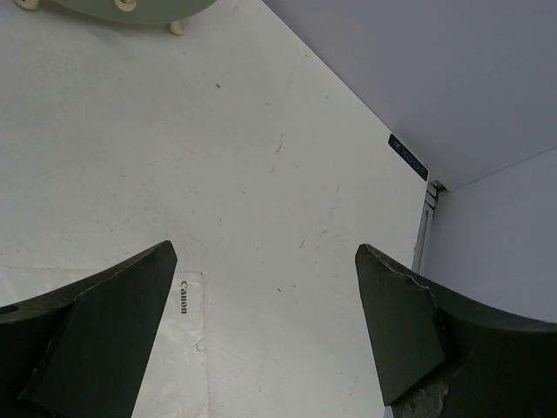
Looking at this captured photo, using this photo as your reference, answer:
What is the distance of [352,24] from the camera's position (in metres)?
0.533

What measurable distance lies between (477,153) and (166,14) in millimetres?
544

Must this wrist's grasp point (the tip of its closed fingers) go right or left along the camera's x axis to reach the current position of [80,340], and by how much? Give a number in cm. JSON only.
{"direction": "left", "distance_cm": 4.1}

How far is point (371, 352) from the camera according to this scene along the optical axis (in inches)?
16.60

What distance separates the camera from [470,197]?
625mm

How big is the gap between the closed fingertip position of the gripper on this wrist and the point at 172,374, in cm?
19.5

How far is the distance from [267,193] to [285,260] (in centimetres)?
8.5

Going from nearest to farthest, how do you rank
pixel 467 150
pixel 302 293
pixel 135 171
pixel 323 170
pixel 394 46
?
pixel 135 171 < pixel 302 293 < pixel 323 170 < pixel 394 46 < pixel 467 150

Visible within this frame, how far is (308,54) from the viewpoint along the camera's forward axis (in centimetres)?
57.2

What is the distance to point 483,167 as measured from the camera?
0.619 m

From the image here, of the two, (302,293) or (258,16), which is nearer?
(302,293)

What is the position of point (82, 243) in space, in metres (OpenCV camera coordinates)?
(-0.169, 0.025, 0.290)

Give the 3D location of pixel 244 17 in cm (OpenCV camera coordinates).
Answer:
(-5.1, -29.8, 51.4)

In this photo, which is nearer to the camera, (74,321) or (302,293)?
(74,321)

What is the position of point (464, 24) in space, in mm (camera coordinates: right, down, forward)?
(261, -266, 474)

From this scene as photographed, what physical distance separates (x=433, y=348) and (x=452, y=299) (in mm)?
16

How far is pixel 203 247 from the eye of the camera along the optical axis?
1.147ft

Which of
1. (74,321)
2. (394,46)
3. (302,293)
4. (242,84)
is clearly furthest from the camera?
(394,46)

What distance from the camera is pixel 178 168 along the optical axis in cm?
36.6

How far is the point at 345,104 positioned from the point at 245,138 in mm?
234

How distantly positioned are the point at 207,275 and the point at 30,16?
310 mm

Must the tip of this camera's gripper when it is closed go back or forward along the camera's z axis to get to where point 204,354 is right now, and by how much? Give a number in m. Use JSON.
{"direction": "forward", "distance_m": 0.159}

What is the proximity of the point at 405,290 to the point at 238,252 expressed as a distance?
0.286 meters

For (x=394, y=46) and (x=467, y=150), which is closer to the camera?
(x=394, y=46)

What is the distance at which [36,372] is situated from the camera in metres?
0.067

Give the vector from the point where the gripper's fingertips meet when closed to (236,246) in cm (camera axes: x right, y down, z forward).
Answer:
(-4.0, 1.8, 22.1)

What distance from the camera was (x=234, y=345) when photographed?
0.330 metres
